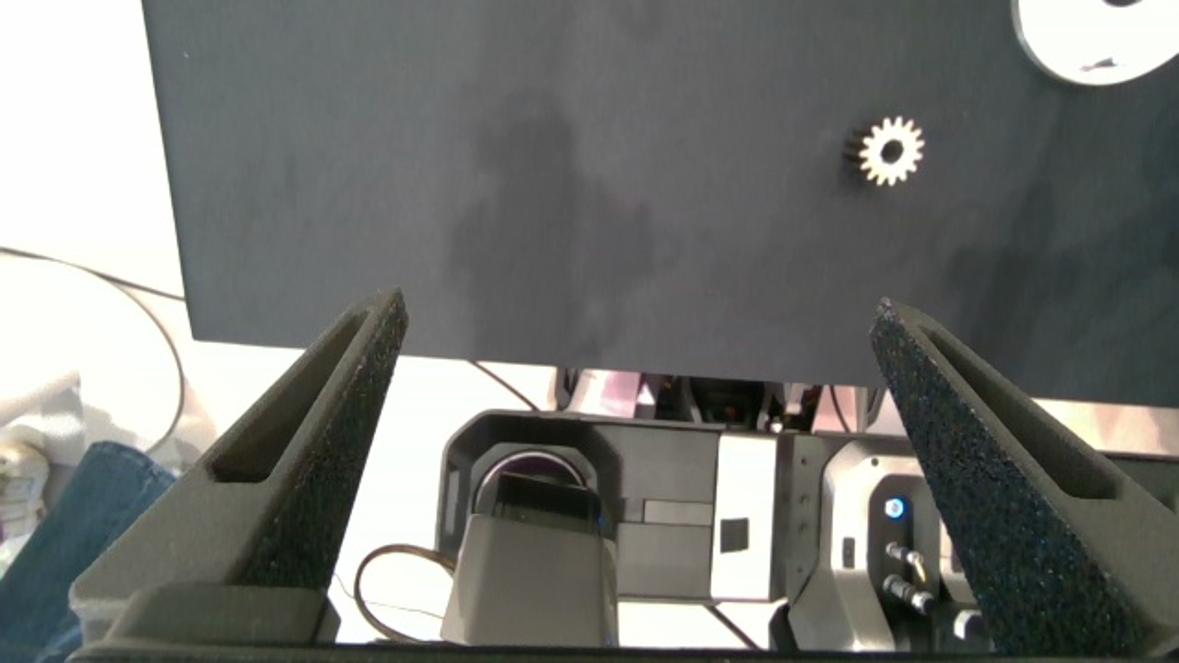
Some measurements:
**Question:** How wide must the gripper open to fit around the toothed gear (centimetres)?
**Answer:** around 4.1 centimeters

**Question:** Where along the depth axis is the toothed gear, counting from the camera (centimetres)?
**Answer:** around 38.4 centimeters

